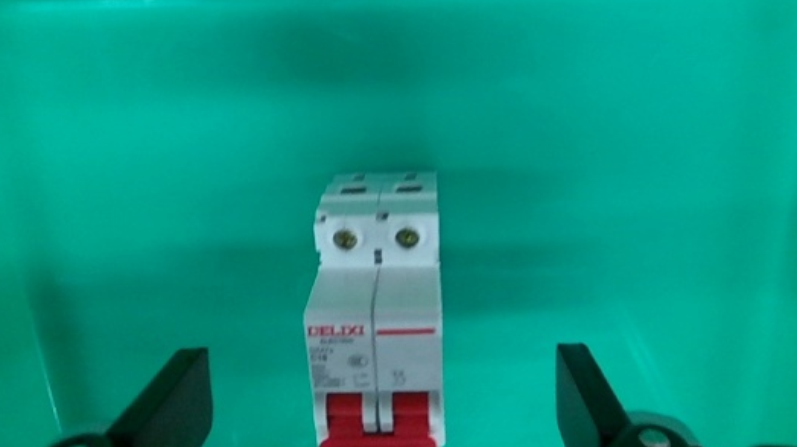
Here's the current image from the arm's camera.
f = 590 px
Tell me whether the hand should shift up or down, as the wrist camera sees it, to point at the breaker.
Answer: up
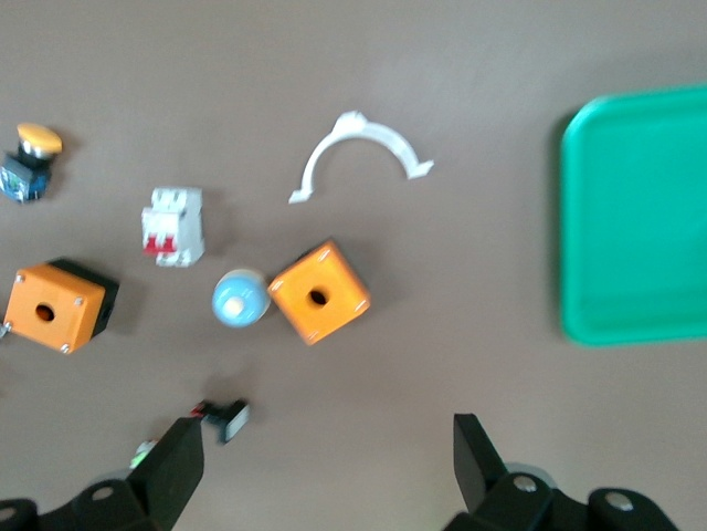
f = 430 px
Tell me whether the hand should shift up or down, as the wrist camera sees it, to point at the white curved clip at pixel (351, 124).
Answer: up
